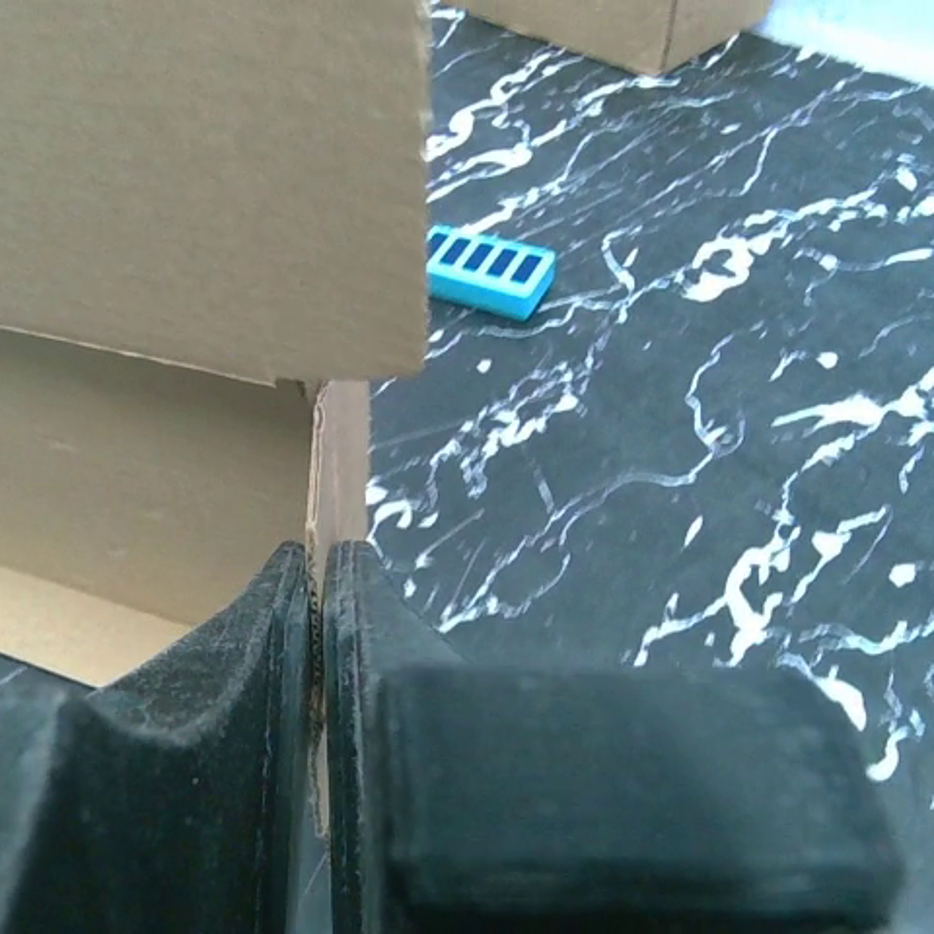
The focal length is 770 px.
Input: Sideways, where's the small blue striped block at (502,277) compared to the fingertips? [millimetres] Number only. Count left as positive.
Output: -68
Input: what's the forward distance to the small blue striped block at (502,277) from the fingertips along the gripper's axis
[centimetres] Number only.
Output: 17.8
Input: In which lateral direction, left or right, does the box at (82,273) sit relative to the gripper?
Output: left
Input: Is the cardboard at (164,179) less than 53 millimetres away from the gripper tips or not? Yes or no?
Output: No.
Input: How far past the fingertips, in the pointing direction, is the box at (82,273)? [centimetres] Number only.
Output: 1.2
